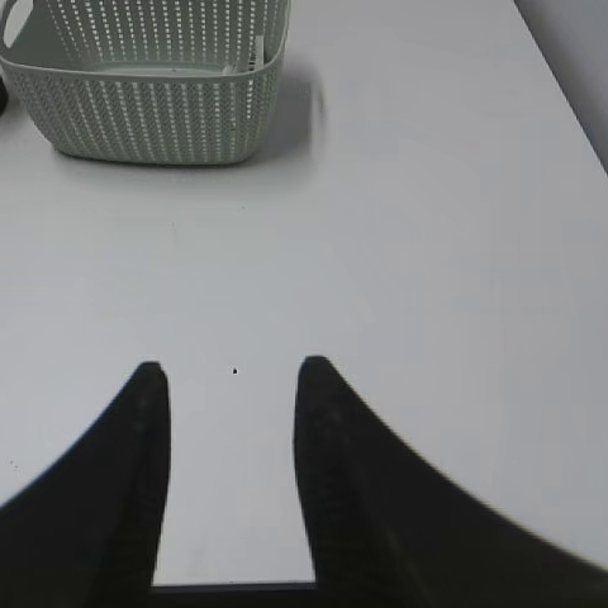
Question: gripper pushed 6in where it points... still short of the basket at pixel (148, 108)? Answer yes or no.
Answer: Yes.

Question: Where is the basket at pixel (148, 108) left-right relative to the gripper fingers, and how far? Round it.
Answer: Left: 0.05m.

